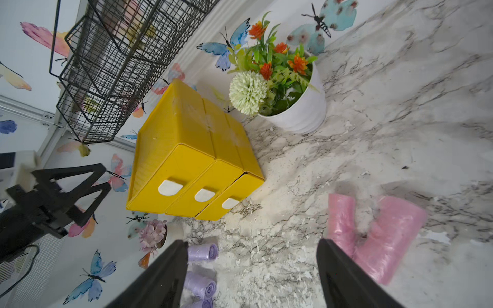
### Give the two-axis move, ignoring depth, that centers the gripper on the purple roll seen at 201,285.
Approximately 0.111 meters left and 0.350 meters down.

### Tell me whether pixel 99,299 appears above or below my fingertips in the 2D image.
In the 2D image, pixel 99,299 is below the fingertips.

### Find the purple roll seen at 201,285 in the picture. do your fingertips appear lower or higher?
The fingertips are higher in the picture.

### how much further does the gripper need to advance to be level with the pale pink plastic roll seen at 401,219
0.098 meters along the approach axis.

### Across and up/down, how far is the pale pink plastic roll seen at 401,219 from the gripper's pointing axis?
Move 0.192 meters right and 0.079 meters down.

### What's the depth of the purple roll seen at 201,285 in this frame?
It's about 0.403 meters away.

